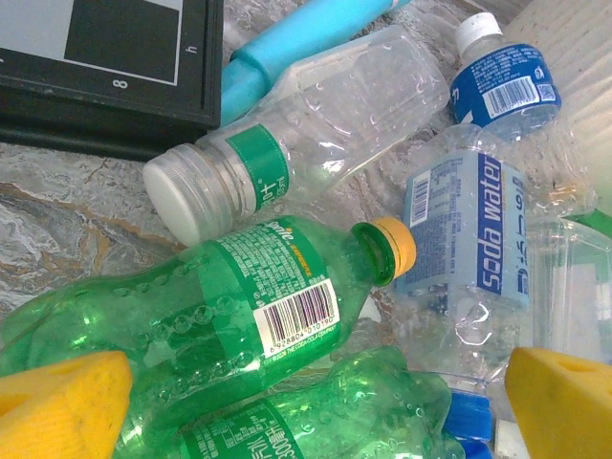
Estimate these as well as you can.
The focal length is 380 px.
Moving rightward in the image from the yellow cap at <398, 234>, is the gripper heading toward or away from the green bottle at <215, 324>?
Away from.

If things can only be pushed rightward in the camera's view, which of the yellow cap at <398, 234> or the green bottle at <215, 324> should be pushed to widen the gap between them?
The yellow cap.

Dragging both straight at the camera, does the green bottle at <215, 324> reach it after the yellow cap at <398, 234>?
No.

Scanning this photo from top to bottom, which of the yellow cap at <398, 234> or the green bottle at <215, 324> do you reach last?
The green bottle.

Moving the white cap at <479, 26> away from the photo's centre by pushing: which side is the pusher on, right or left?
Left.

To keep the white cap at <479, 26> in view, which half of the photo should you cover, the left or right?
Left.

